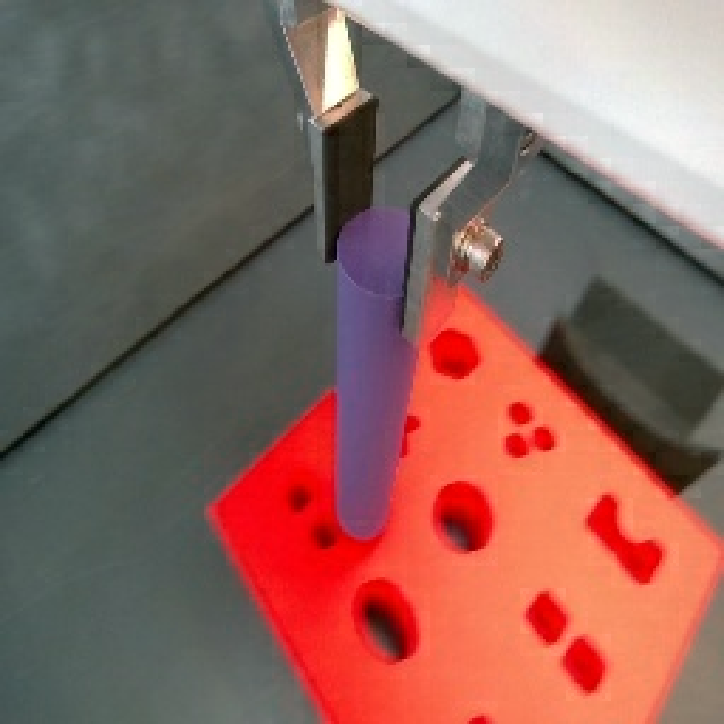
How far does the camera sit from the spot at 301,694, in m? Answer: That's 0.275 meters.
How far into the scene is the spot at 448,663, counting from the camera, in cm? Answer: Its depth is about 24.1 centimeters.
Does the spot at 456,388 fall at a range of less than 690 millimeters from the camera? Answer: Yes.
